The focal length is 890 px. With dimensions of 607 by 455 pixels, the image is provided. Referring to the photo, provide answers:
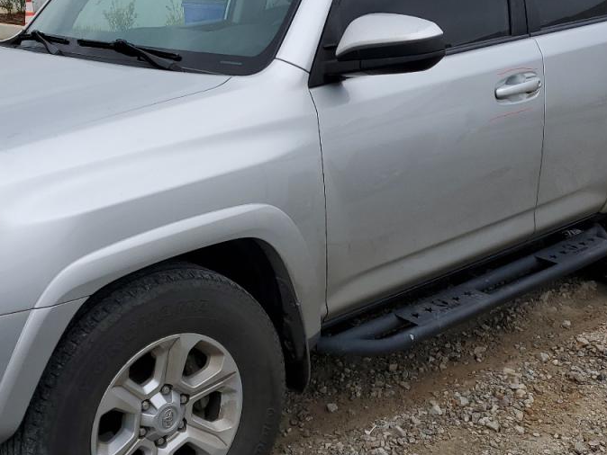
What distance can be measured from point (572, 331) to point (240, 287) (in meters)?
2.23

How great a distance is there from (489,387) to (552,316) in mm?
842

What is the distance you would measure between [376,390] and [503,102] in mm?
1267

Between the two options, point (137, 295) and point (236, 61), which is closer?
point (137, 295)

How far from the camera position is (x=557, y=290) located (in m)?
4.76

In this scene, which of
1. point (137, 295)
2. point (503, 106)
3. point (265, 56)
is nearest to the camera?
point (137, 295)

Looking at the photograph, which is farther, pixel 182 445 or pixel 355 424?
pixel 355 424

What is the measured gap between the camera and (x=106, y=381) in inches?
91.7

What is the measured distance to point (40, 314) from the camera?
2.14 m

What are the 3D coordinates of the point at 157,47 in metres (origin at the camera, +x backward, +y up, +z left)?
(-3.03, 0.63, 0.51)

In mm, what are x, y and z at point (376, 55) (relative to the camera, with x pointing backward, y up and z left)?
(-2735, 529, -223)

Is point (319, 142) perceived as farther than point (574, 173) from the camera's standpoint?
No

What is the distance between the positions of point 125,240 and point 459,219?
1.48 m

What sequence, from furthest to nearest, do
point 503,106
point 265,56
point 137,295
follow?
1. point 503,106
2. point 265,56
3. point 137,295

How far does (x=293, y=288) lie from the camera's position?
278 centimetres

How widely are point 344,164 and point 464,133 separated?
601mm

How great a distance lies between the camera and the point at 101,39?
10.7ft

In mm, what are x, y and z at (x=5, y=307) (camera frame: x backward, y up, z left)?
(-2083, -194, 713)

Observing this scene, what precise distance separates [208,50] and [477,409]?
5.86 ft

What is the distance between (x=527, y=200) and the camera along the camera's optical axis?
3645 mm

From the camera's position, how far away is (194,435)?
8.66 feet

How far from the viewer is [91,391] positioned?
7.54ft

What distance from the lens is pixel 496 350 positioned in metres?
4.12
